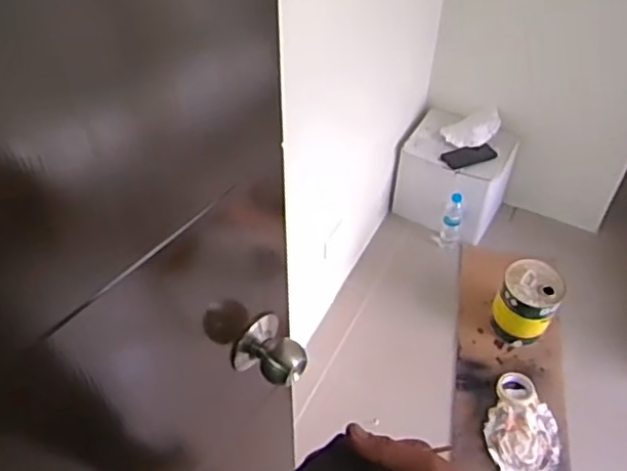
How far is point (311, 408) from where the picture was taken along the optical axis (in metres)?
1.587

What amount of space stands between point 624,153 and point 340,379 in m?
1.016

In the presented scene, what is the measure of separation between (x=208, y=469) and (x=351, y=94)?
1066 mm

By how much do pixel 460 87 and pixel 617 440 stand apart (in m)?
1.083

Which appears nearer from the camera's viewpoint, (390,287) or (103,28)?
(103,28)

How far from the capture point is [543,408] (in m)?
1.704

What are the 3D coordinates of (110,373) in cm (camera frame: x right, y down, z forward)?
(-43.8, 29.7, 138.9)

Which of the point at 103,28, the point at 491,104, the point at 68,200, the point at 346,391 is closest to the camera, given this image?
the point at 103,28

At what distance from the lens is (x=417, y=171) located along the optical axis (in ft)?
6.447

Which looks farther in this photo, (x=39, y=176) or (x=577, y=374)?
(x=577, y=374)

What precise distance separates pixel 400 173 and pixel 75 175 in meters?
0.989

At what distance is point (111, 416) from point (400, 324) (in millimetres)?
868

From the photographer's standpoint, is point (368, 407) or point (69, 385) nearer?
point (69, 385)

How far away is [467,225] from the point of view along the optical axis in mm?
2013

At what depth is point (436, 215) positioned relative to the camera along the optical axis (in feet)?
6.580

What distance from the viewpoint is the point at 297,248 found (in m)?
1.960

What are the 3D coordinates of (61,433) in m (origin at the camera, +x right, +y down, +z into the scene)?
(-0.535, 0.422, 1.373)

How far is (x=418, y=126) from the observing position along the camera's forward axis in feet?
6.638

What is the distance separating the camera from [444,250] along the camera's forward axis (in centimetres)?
200.2

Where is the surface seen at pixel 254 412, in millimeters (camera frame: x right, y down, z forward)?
(-131, 392, 1431)

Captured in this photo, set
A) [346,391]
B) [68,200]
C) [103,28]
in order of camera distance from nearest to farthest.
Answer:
[103,28] < [68,200] < [346,391]

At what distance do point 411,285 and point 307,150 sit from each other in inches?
20.29

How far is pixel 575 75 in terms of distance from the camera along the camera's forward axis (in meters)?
1.733
